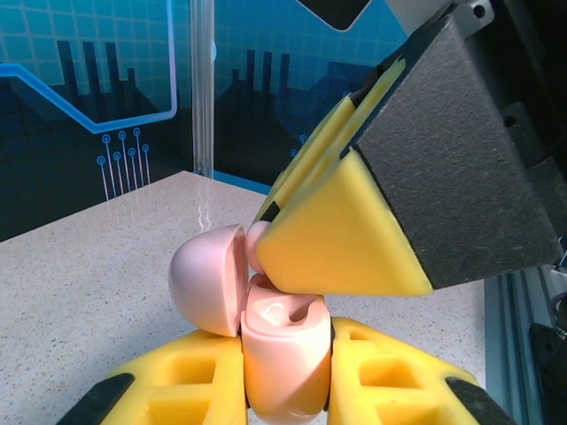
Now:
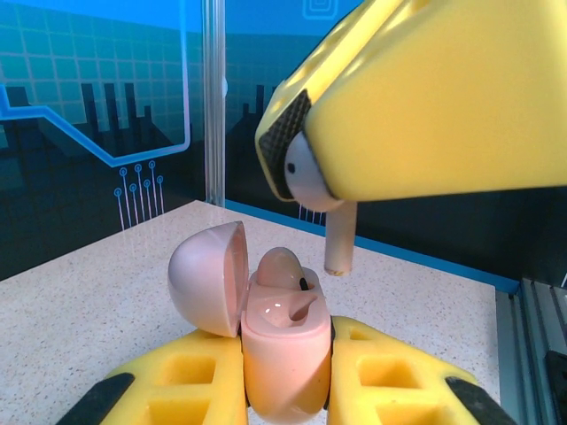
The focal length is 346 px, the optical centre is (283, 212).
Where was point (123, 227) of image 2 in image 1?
[107, 197]
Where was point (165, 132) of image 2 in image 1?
[150, 98]
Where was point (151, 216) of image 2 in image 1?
[136, 186]
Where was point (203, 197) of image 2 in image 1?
[191, 168]
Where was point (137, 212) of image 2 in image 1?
[122, 182]
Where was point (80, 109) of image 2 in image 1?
[56, 69]
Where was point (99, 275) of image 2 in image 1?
[83, 246]
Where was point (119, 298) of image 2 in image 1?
[103, 269]
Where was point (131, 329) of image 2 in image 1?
[116, 301]
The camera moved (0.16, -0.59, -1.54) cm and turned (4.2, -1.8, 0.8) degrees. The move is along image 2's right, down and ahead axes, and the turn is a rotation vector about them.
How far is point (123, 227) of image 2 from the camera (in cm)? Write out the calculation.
Match in image 1: (107, 197)
Lens distortion: small
With the camera's turn undone = (107, 197) rotated by (-4.2, 1.8, -0.8) degrees = (120, 225)
Shift in x = 120 − 123 = -3 px, too small to triangulate
Depth by eye ≈ 73.2 cm
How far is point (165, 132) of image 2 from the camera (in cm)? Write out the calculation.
Match in image 1: (150, 98)
Lens distortion: small
With the camera's turn undone = (150, 98) rotated by (-4.2, 1.8, -0.8) degrees = (164, 128)
Shift in y = 128 − 132 = -4 px, too small to triangulate
Depth by eye ≈ 77.5 cm
